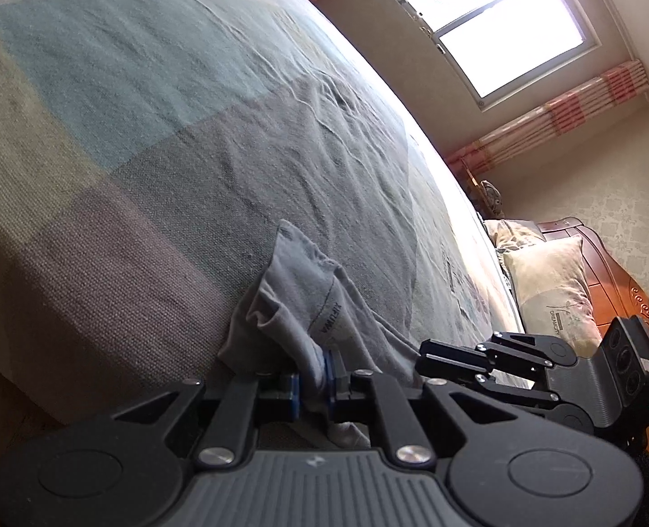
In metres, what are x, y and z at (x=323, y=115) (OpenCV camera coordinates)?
(0.000, -0.176, 0.372)

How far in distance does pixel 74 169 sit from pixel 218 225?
8.1 centimetres

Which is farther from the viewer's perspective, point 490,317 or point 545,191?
point 545,191

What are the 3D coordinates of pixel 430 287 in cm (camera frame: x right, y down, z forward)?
(12.1, 2.6, 37.0)

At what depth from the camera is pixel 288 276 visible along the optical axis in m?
0.163

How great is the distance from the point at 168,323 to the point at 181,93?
155 mm

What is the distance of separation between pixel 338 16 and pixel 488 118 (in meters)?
1.397

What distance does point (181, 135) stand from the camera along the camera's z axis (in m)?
0.173

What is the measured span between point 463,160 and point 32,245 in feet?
8.149

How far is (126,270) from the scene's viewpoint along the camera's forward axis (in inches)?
4.62

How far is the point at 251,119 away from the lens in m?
0.242

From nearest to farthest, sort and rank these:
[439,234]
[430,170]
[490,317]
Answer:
[439,234], [490,317], [430,170]

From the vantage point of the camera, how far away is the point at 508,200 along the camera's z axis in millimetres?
2428

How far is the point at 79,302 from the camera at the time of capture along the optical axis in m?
0.097

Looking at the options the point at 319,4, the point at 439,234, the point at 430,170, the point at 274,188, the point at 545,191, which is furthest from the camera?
the point at 545,191

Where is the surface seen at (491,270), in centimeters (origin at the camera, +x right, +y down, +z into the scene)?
(53.3, 1.6, 97.7)

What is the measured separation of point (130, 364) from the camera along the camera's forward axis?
104 millimetres

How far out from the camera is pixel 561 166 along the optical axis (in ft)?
7.187

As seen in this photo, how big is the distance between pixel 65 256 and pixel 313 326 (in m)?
0.112

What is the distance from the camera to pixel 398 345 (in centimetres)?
23.2

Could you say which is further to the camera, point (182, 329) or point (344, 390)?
point (182, 329)

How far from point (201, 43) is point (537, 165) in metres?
2.921

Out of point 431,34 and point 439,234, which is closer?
point 439,234
